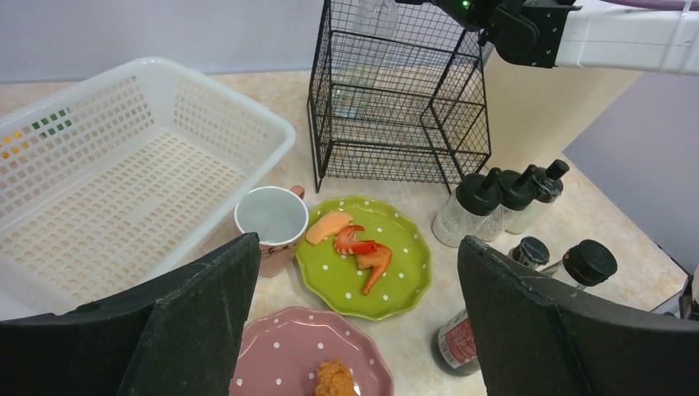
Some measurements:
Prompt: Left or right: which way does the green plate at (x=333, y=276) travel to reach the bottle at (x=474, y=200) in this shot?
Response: right

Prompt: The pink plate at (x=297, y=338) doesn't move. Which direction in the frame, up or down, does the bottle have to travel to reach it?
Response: down

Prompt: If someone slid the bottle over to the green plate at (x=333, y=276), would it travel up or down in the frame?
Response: down

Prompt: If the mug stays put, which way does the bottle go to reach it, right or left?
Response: left

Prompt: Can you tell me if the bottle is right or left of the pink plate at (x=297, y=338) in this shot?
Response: right

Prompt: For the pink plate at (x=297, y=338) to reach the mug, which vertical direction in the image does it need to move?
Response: up

